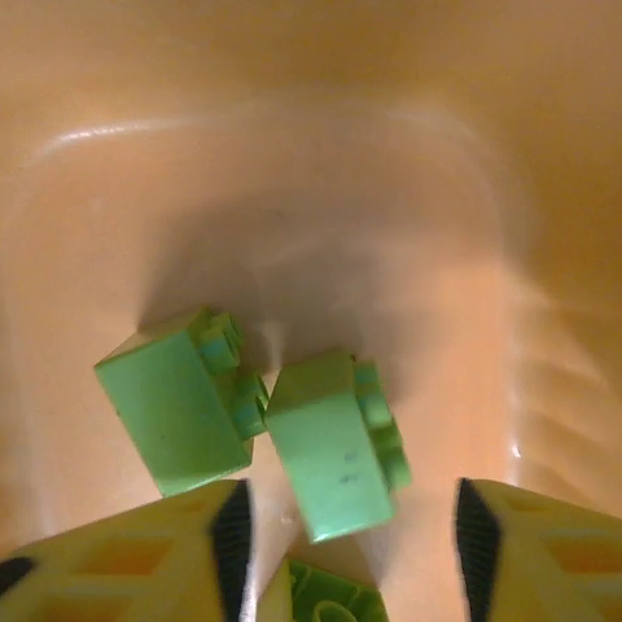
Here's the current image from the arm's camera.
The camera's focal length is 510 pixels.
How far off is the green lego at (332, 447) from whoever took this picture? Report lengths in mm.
106 mm
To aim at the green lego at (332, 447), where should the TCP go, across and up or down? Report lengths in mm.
Left: 4 mm, then up: 0 mm
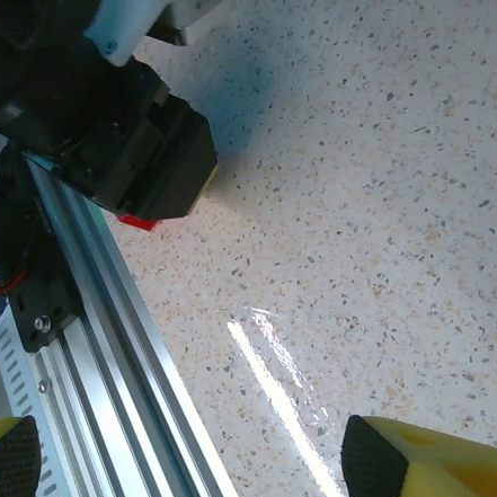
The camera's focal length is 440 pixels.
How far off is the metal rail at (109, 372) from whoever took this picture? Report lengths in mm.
318 mm
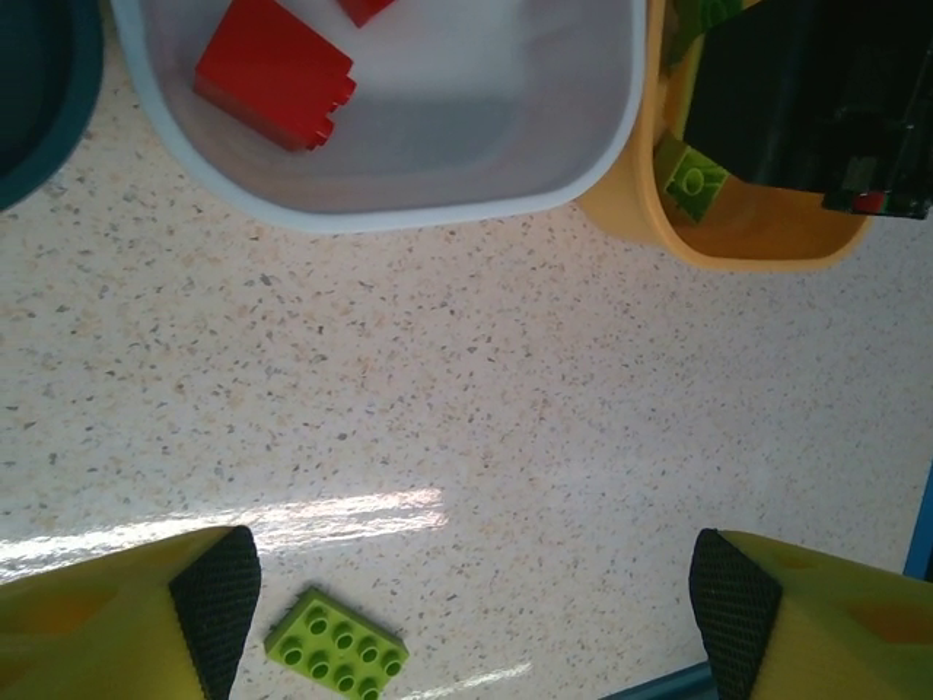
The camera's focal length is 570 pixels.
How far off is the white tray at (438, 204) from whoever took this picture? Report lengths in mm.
179 mm
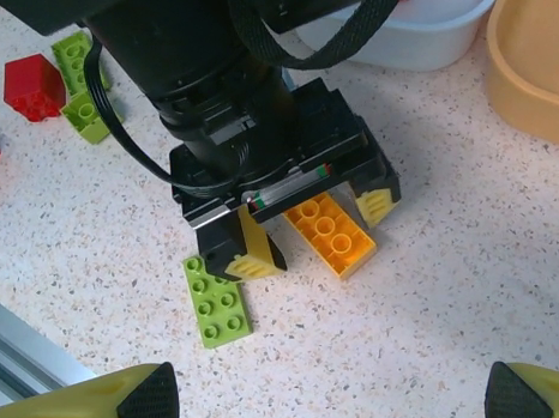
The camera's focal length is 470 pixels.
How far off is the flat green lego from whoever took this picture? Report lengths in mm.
308 mm
